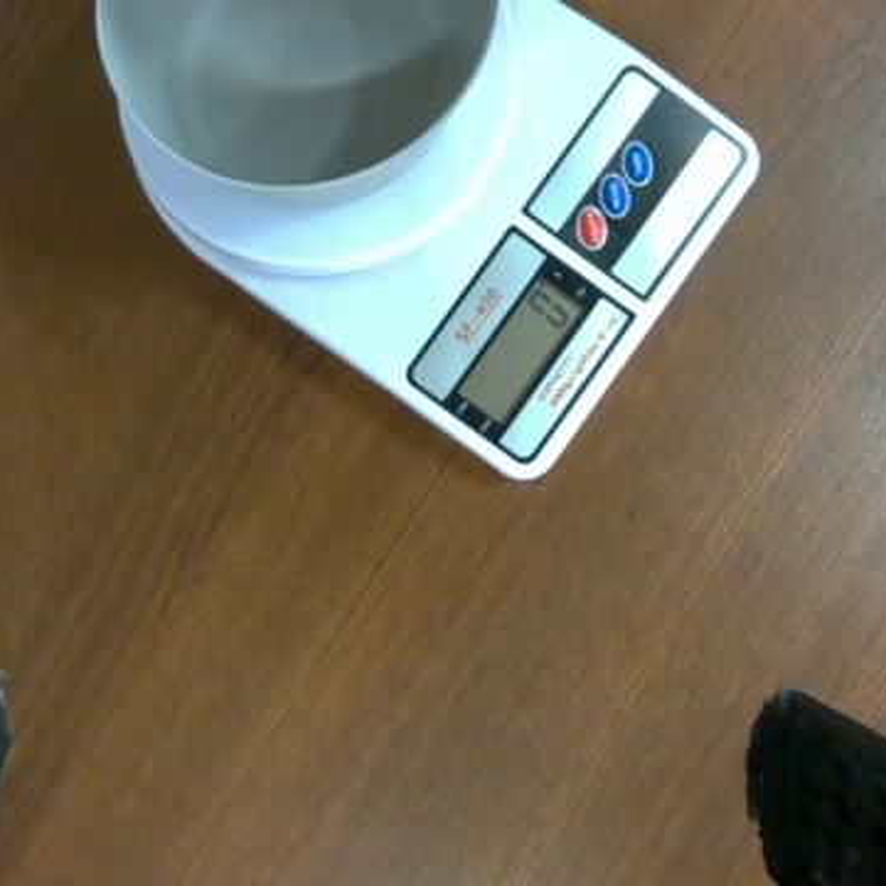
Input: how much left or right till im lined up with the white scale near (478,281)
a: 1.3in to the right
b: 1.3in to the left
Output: a
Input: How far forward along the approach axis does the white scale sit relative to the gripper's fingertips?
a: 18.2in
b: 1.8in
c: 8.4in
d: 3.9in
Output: c
